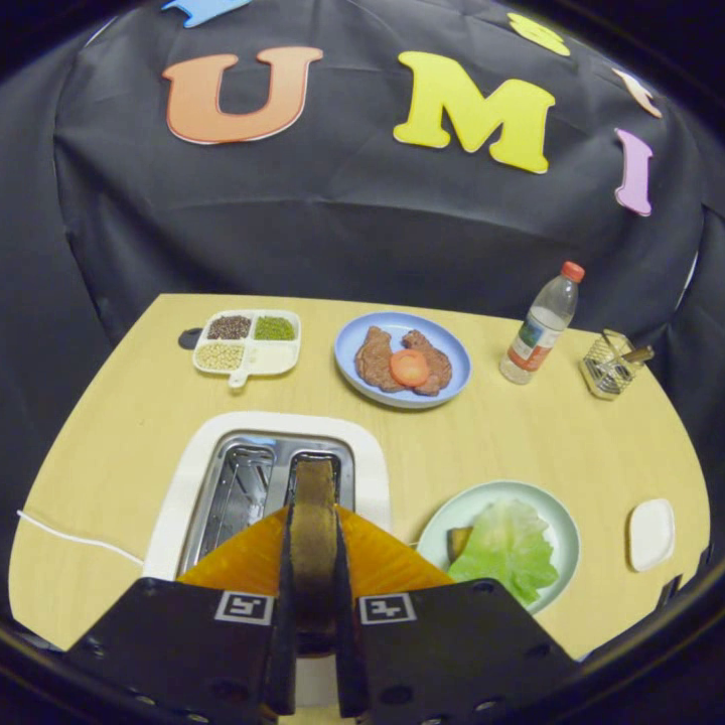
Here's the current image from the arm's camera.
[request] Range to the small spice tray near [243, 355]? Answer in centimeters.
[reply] 45.4 cm
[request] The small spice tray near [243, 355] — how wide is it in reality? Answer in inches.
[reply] 6.2 in
